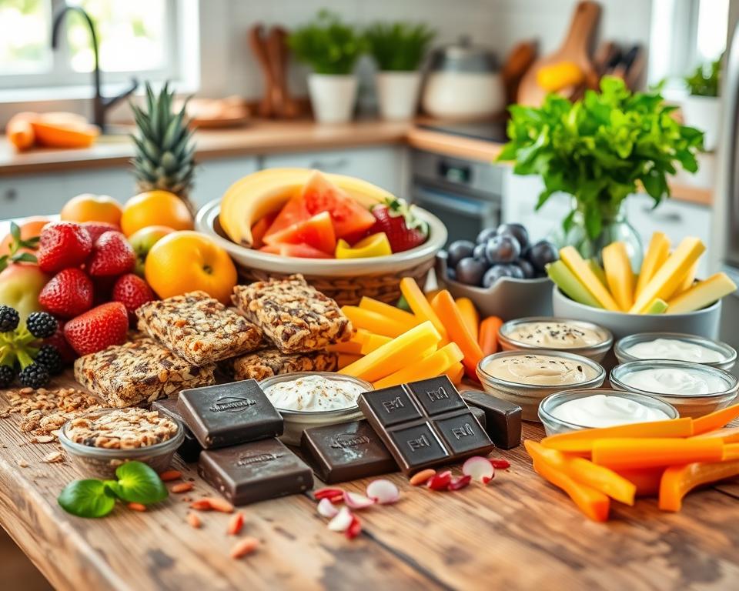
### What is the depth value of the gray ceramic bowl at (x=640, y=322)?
Somewhere near 1.41 metres.

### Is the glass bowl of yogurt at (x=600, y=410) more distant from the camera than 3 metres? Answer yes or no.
No.

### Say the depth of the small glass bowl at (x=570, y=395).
It's 1.26 metres away.

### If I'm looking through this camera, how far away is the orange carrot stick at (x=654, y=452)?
About 1.16 metres from the camera.

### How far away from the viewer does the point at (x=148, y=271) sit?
It's 1.48 metres away.

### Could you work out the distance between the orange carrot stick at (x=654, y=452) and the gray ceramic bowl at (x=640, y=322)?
About 0.27 metres, straight-line.

